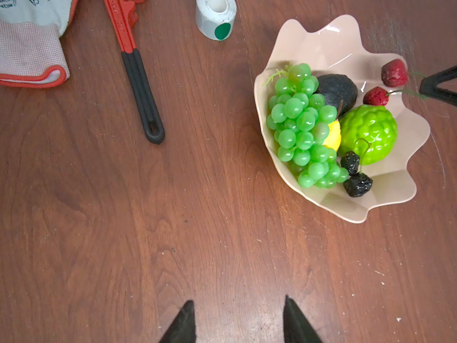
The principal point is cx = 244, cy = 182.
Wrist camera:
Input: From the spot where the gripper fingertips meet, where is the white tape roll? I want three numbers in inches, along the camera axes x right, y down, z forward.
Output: -1.3, -10.8, 7.2
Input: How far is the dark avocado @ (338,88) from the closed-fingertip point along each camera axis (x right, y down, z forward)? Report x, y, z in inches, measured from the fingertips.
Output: 5.0, -6.9, 6.9
